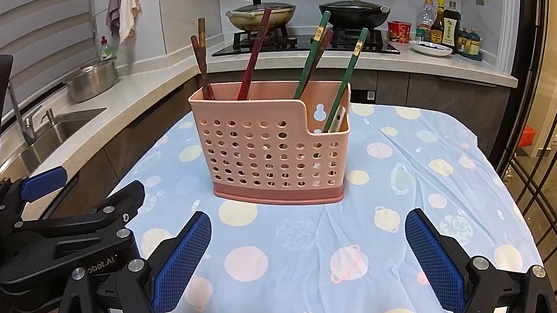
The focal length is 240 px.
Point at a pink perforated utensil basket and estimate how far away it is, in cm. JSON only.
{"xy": [265, 153], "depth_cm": 27.6}
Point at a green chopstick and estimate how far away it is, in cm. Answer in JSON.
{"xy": [364, 31], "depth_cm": 26.8}
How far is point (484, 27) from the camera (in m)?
0.88
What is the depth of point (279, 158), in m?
0.28
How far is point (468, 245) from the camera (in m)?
0.24
